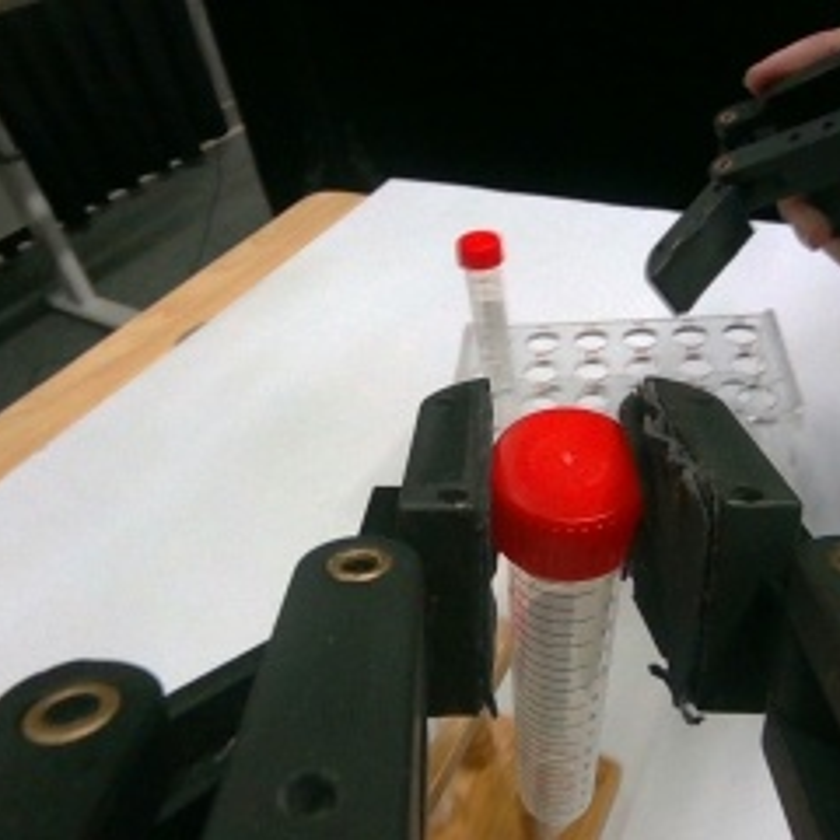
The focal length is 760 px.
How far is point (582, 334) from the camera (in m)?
0.387
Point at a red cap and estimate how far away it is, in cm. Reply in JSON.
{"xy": [568, 498], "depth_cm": 8.4}
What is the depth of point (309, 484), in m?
0.427
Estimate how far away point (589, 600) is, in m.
0.092
